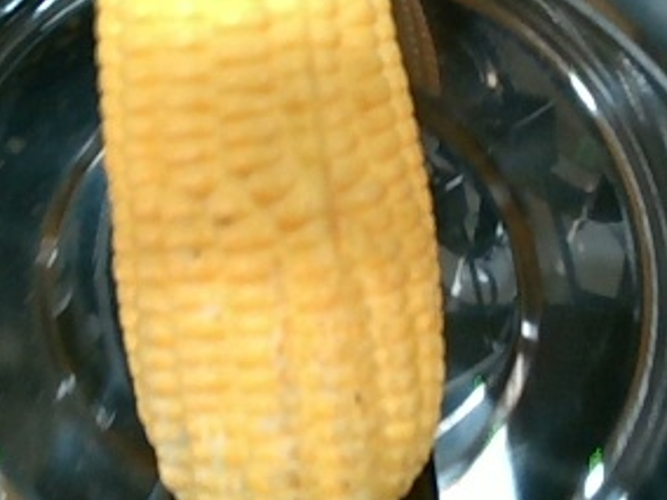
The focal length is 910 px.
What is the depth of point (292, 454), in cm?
12.0
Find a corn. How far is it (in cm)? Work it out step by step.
Pixel: (264, 160)
Edge pixels: (120, 304), (438, 277)
Size in the image = √((438 - 120)² + (304 - 277)²) = 319 px
Physical size ≈ 4.4 cm
Distance from the camera = focal length · physical size / size in the image = 910 · 4.4 / 319 = 12.6 cm
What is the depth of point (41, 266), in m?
0.219
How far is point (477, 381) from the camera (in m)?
0.213
